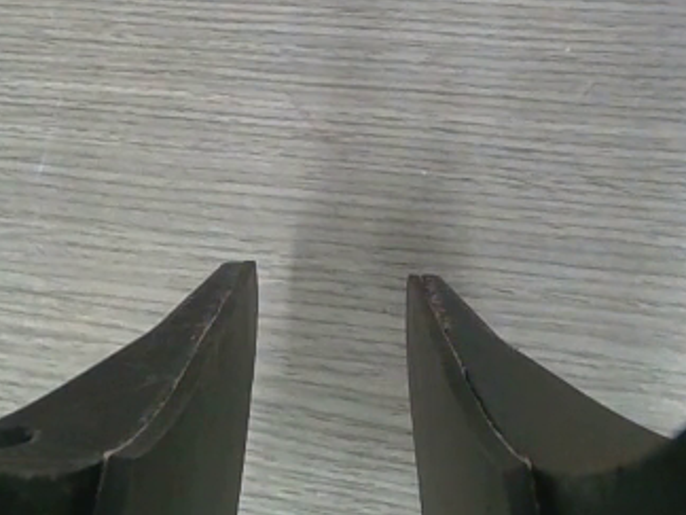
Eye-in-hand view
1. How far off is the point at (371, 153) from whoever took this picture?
185 millimeters.
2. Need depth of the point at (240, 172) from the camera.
190 millimeters.
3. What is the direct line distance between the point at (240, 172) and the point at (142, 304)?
39 millimeters.
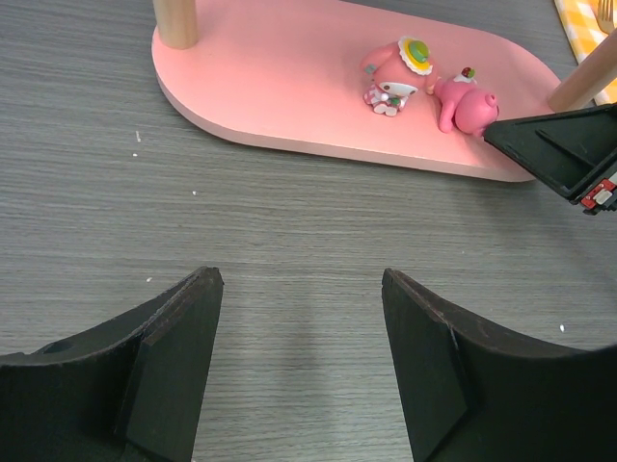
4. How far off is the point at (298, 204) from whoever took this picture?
297 millimeters.
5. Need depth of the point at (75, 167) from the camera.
275 millimeters.
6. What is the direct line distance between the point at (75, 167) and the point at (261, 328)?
180 millimeters.
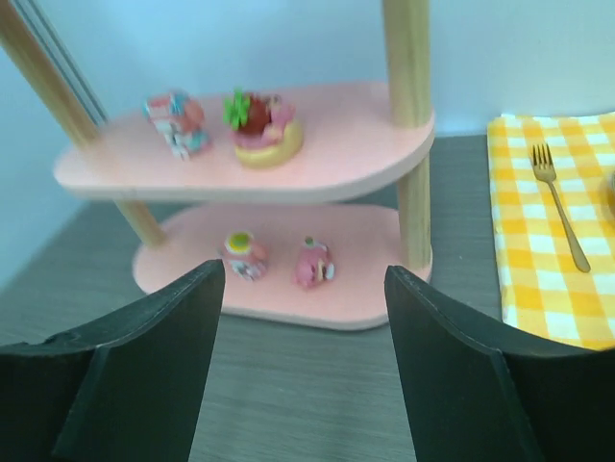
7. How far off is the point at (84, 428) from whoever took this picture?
63 millimeters.
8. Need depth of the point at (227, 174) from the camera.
304 millimeters.
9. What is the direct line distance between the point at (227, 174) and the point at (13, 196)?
591 millimeters.
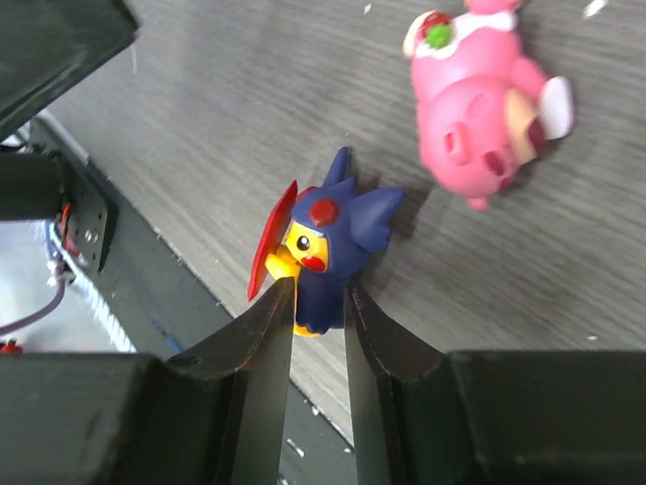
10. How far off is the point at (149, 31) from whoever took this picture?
264 millimeters.
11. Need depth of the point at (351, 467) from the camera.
186 millimeters.
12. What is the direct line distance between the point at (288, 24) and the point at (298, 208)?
99 millimeters.
